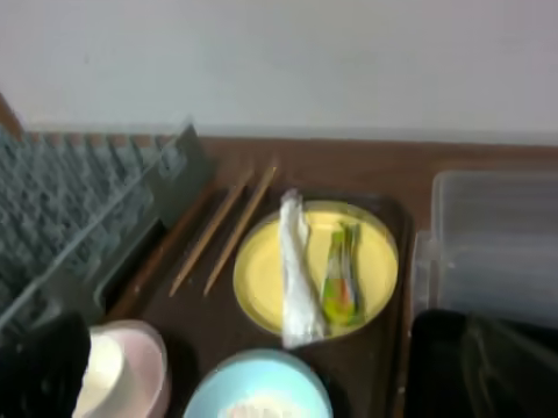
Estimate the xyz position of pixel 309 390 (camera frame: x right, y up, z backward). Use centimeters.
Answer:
(2.5, -14.6, -30.3)

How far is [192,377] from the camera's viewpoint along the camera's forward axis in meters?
0.37

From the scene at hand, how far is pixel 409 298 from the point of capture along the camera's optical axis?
0.40 metres

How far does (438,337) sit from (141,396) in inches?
10.80

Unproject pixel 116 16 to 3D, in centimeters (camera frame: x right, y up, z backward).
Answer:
(-29.3, 34.7, -66.7)

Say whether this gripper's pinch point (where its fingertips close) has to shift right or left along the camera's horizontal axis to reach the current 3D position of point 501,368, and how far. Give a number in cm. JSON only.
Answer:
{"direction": "right", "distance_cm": 4.8}

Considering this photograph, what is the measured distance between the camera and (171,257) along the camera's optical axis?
511 mm

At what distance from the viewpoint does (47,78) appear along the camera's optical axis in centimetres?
82.6

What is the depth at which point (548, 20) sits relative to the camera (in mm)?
465

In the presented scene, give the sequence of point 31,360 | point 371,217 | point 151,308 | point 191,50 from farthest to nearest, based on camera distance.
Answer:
point 191,50, point 371,217, point 151,308, point 31,360

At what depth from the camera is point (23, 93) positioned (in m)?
0.88

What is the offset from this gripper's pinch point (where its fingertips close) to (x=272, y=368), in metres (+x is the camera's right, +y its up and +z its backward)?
(-0.003, -0.102, -0.227)

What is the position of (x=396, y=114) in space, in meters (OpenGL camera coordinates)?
(0.188, 0.151, -0.604)

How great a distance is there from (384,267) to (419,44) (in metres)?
0.33

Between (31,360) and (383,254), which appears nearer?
(31,360)

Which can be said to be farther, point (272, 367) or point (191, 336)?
point (191, 336)

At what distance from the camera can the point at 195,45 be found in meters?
0.65

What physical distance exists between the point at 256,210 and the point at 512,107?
1.293 feet

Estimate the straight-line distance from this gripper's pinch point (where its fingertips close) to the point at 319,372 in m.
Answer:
0.29

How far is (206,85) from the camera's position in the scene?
694 millimetres

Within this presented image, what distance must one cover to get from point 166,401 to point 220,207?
291 millimetres

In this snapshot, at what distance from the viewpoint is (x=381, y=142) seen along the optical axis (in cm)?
63.6

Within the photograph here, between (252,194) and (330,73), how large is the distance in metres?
0.23

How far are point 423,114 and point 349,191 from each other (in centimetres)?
18.1

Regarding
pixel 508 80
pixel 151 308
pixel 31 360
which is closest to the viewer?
pixel 31 360

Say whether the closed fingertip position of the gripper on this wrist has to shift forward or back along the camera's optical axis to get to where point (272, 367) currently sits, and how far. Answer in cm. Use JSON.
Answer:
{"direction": "forward", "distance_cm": 22.7}
